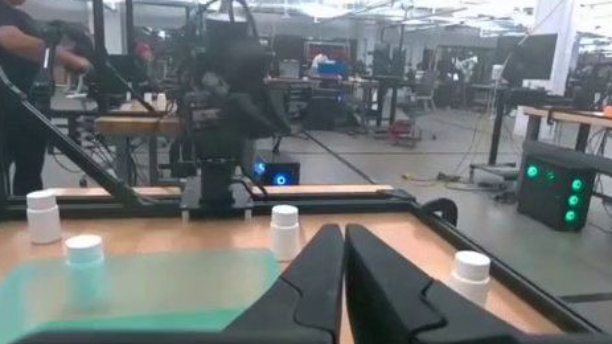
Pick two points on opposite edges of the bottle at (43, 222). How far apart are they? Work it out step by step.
Physical size ≈ 7.6 cm
Opposite edges: (41, 190), (45, 243)
Size in pixels = sqrt((45 - 41)^2 + (243 - 190)^2) = 53 px
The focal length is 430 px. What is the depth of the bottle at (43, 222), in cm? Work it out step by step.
Distance = focal length * physical size / size in pixels = 430 * 7.6 / 53 = 61.7 cm
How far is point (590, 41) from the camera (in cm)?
443.0
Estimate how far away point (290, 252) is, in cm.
60.8
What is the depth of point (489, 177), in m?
4.460
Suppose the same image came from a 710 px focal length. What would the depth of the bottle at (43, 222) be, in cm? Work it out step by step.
Distance = focal length * physical size / size in pixels = 710 * 7.6 / 53 = 101.8 cm
